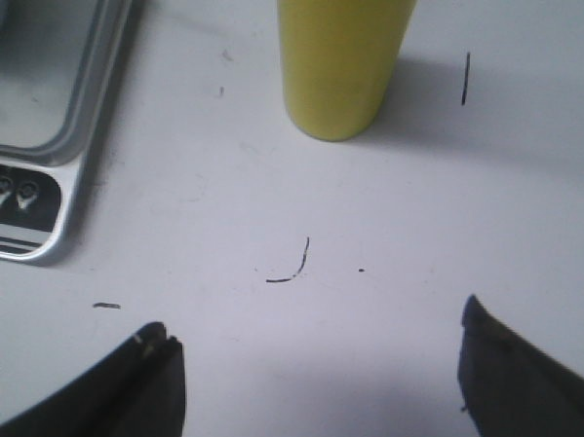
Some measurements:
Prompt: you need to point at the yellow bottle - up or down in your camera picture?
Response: Up.

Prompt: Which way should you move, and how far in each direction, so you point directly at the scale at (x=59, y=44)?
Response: Left by 14.4 cm, up by 6.9 cm.

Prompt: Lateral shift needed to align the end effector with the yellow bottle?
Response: Right by 1.0 cm.

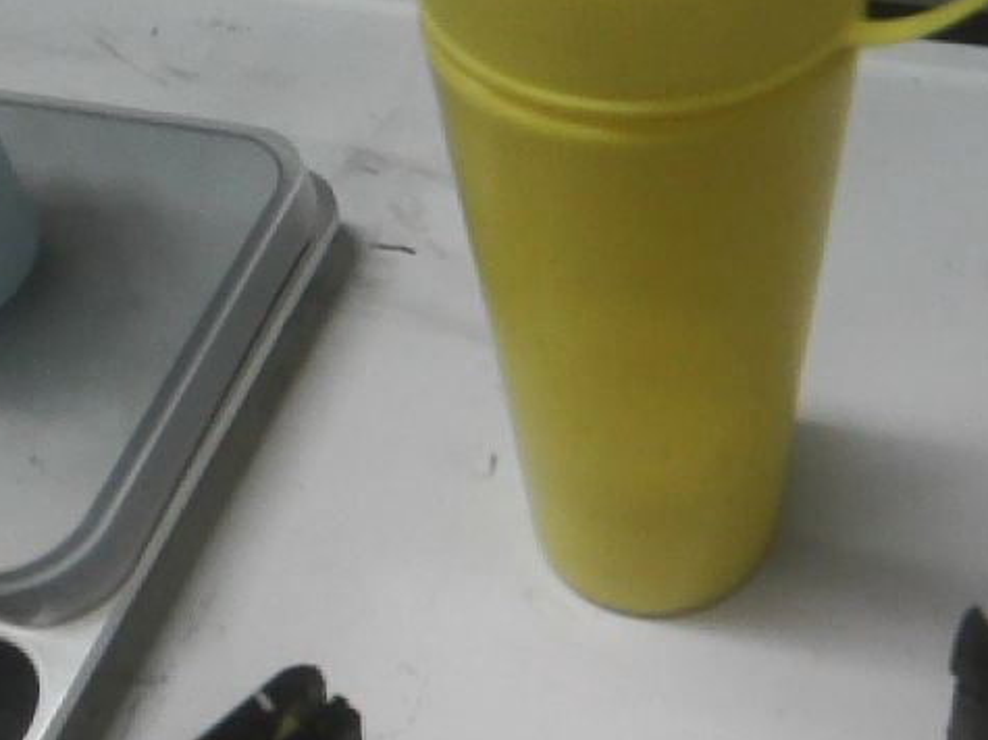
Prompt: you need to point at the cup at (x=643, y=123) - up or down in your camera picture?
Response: Up.

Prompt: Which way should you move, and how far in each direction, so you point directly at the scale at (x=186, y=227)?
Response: Left by 12.0 cm, up by 3.1 cm.

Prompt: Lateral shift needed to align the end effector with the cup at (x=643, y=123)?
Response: Left by 0.1 cm.

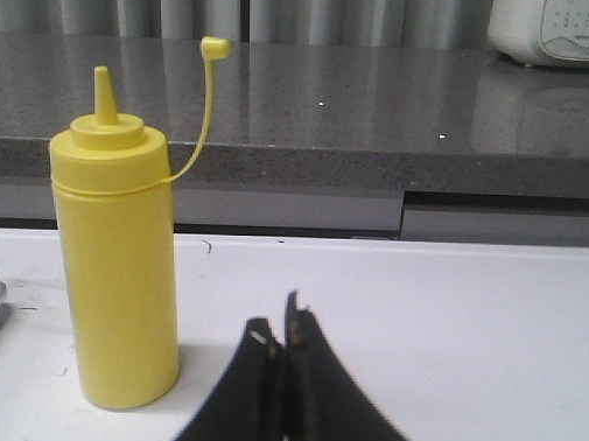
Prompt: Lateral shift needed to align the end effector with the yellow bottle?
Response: Left by 8.5 cm.

